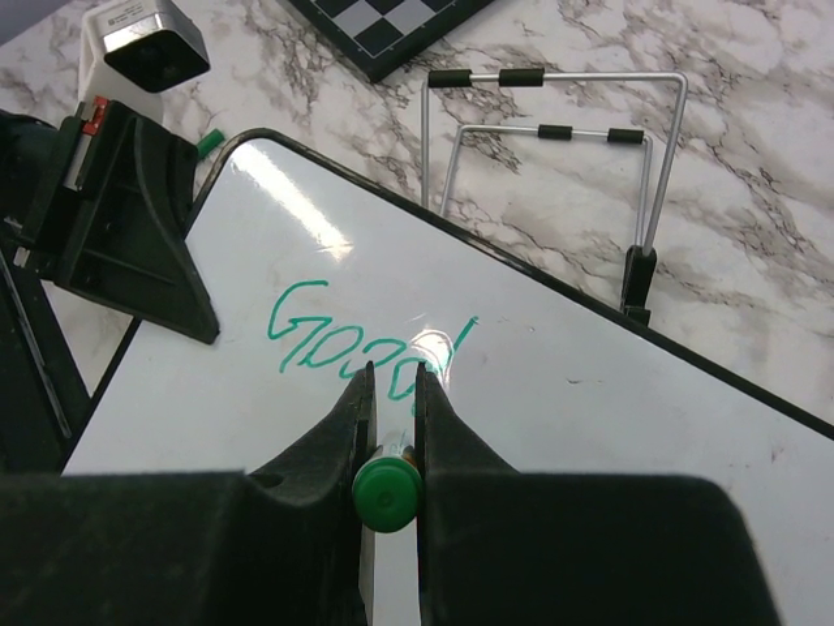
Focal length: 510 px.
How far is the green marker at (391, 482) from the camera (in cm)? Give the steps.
Real size ≈ 1.0 cm
Edge pixels: (353, 494), (419, 475)
Size in the image = √((419 - 353)² + (494 - 475)²) = 69 px
Depth = focal length × real size / size in the image = 510 × 1.0 / 69 = 7.4 cm
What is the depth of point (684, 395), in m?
0.230
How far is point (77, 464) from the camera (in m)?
0.279
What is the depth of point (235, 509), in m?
0.036
